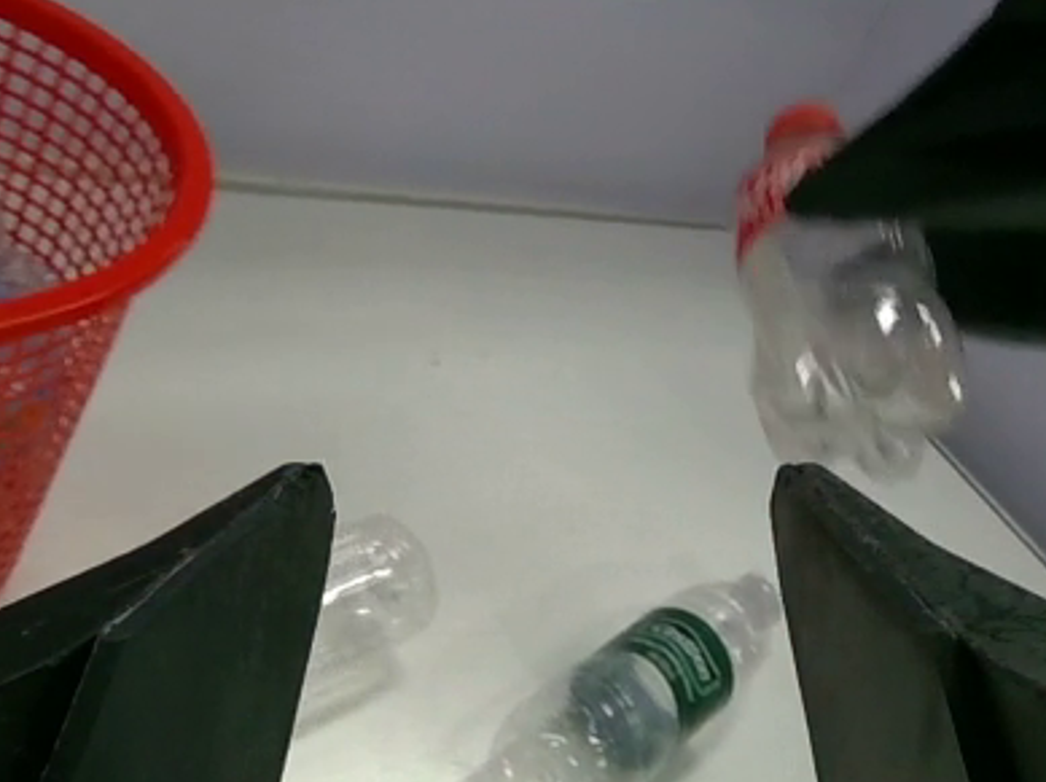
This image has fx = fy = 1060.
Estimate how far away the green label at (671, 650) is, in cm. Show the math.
Actual size ≈ 5.8 cm
Edges: (641, 618), (722, 704)
Size in the image = √((722 - 641)² + (704 - 618)²) = 118 px
Depth = focal length × actual size / size in the image = 1060 × 5.8 / 118 = 52.1 cm
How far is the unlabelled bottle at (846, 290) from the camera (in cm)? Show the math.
Actual size ≈ 5.2 cm
Edges: (747, 301), (931, 281)
Size in the image = √((931 - 747)² + (301 - 281)²) = 185 px
Depth = focal length × actual size / size in the image = 1060 × 5.2 / 185 = 29.8 cm
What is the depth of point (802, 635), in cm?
13.1
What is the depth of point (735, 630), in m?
0.556
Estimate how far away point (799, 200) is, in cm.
31.0
